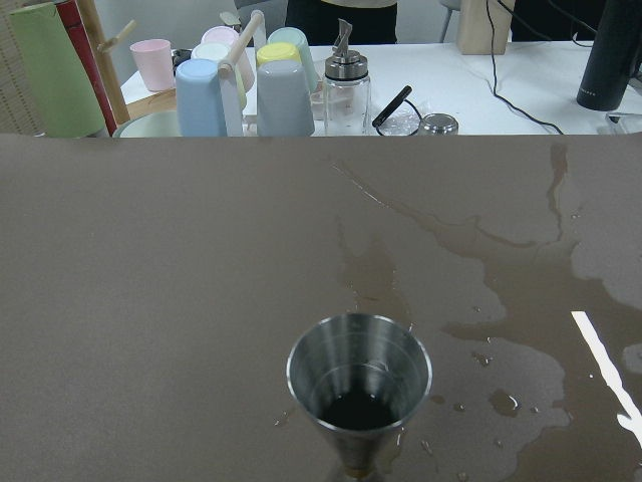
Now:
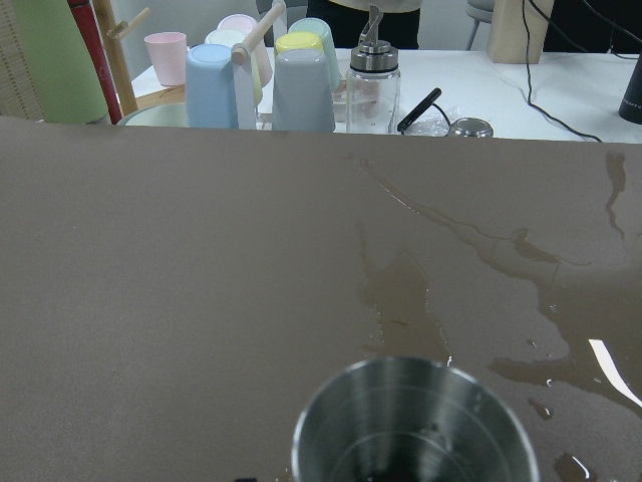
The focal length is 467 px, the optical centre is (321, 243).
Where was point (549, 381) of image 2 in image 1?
[488, 338]
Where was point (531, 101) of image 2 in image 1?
[496, 92]
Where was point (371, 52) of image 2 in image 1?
[343, 62]
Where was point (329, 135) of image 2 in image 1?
[309, 139]
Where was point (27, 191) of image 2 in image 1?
[45, 202]
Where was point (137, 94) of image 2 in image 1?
[127, 101]
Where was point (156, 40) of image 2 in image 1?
[142, 48]
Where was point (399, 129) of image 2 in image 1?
[374, 125]
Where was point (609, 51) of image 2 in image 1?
[570, 39]
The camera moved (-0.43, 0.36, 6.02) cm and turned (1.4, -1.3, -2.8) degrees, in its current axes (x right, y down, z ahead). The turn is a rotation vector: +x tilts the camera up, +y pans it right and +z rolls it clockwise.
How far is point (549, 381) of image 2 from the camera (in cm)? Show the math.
Match in image 1: (488, 338)
Lens distortion: small
With the camera's turn undone = (488, 338) rotated by (-1.4, 1.3, 2.8) degrees = (496, 359)
Disparity in x = 496 - 549 = -53 px
Pixels from centre = 496 - 321 = 175 px
Depth = (focal length * move right - pixels from centre * move ahead) / disparity = (467 * (-0.43) - 175 * 6.02) / (-53) = (-200.81 - 1053.5) / (-53) = -1254.31 / (-53) = 23.7 cm
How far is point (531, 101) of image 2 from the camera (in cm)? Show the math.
Match in image 1: (496, 92)
Lens distortion: small
With the camera's turn undone = (496, 92) rotated by (-1.4, 1.3, 2.8) degrees = (514, 112)
Disparity in x = 514 - 531 = -17 px
Pixels from centre = 514 - 321 = 193 px
Depth = (focal length * move right - pixels from centre * move ahead) / disparity = (467 * (-0.43) - 193 * 6.02) / (-17) = (-200.81 - 1161.86) / (-17) = -1362.67 / (-17) = 80.2 cm
